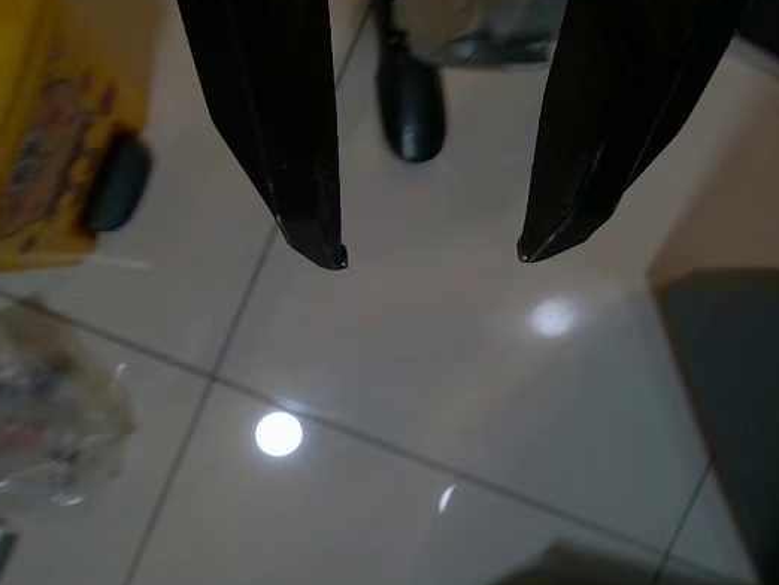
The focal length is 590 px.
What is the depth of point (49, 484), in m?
0.594
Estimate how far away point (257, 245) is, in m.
0.628
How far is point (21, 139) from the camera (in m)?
0.374
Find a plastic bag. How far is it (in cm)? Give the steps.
Position in the image: (9, 406)
Endpoints: (20, 308), (20, 514)
Size in pixels = 514 - 308 = 206 px
True size: about 20.9 cm
Distance from the camera = focal length * true size / size in pixels = 590 * 20.9 / 206 = 59.9 cm
